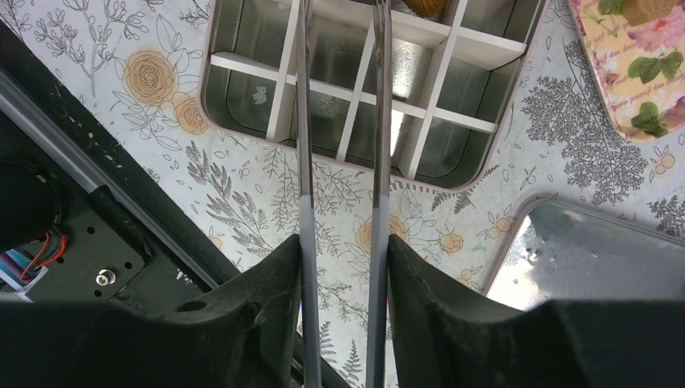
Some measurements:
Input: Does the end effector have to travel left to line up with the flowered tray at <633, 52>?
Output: no
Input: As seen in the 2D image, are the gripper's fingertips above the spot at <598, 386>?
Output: yes
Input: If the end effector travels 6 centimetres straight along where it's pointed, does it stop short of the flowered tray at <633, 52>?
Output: yes
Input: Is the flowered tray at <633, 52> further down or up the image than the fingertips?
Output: up
